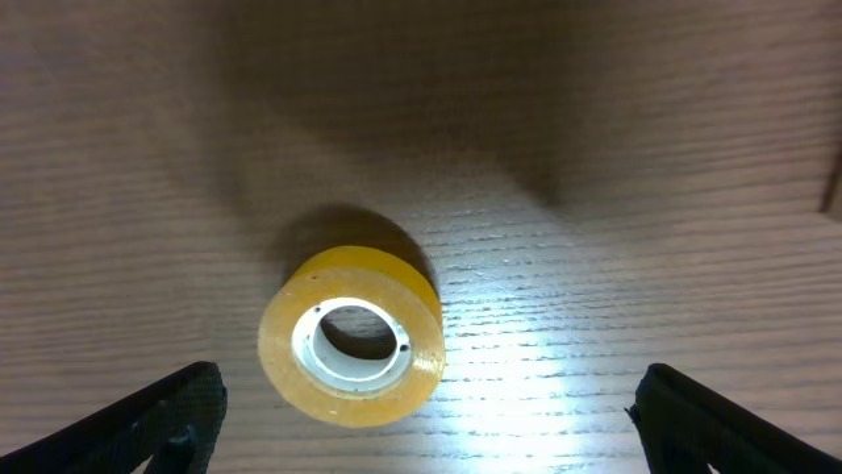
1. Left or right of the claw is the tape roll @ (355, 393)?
Left
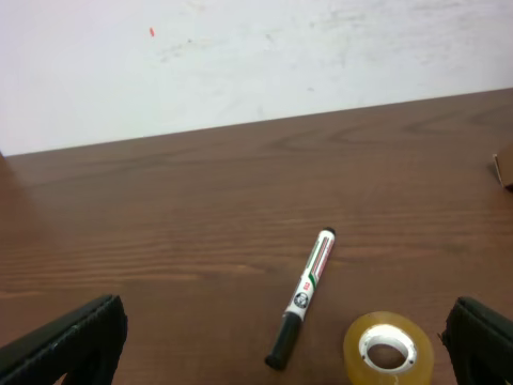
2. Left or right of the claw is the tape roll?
Right
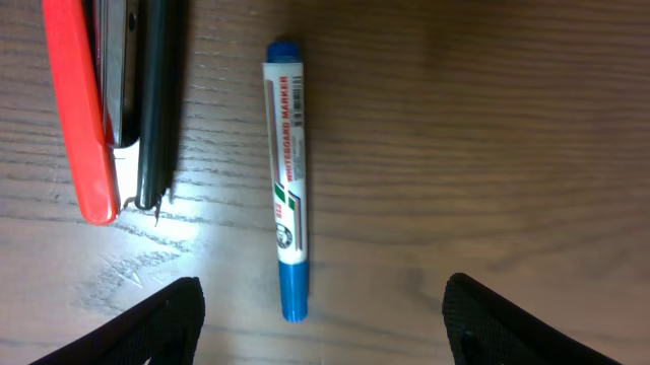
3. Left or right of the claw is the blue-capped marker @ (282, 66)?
Left
